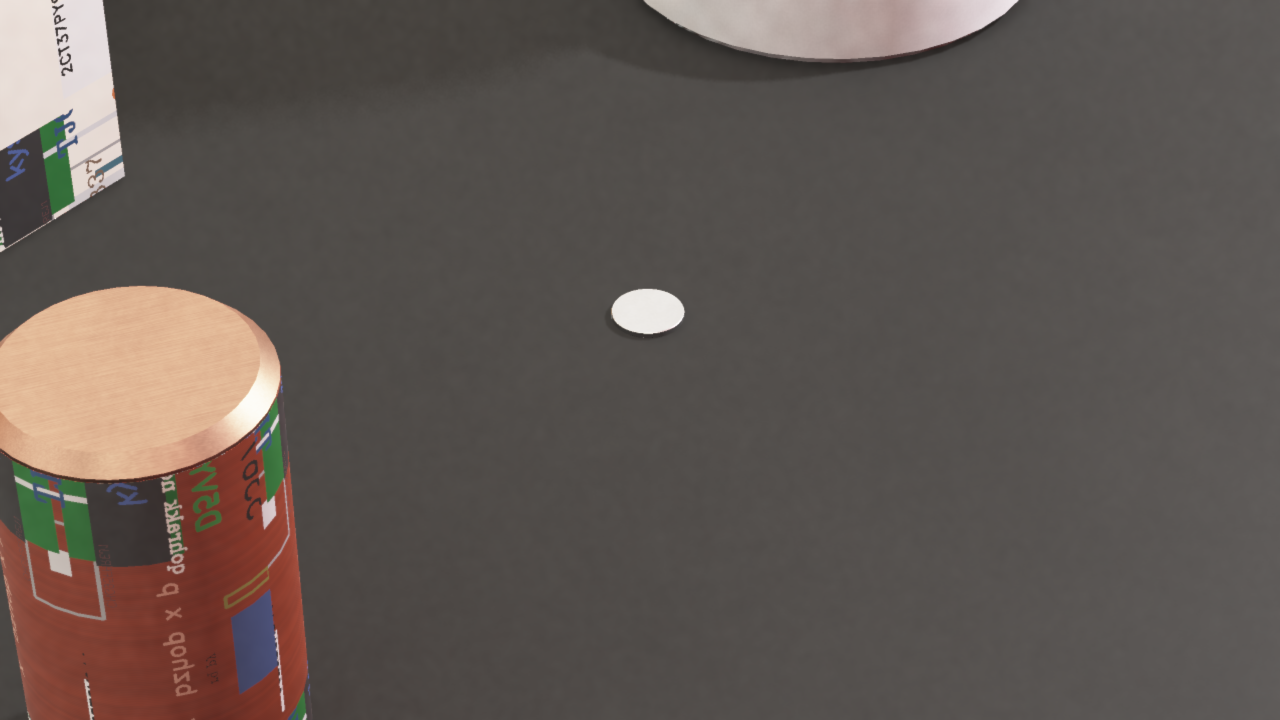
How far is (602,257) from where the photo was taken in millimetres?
877

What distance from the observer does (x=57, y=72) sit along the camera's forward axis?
865 mm

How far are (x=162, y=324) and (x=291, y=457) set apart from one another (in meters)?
0.158

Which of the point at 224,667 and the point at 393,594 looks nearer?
the point at 224,667

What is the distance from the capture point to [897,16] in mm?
949

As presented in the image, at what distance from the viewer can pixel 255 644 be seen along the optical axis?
0.661 m

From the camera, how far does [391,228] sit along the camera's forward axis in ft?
2.912

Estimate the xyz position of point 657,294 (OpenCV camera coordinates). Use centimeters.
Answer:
(0.5, -1.9, 85.9)

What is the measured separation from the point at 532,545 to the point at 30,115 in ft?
0.692

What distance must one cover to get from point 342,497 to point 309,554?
0.078 ft

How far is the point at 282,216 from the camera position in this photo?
2.928 feet

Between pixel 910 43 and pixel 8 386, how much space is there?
1.338 ft

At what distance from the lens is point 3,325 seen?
2.787 feet

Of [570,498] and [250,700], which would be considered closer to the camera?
[250,700]

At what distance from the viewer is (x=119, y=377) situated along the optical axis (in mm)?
636

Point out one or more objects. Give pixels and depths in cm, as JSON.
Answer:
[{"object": "coin", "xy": [647, 313], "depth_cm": 85.2}]

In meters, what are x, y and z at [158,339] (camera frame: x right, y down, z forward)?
(-0.105, -0.004, 0.646)

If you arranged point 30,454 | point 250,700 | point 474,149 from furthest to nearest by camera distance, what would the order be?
point 474,149, point 250,700, point 30,454
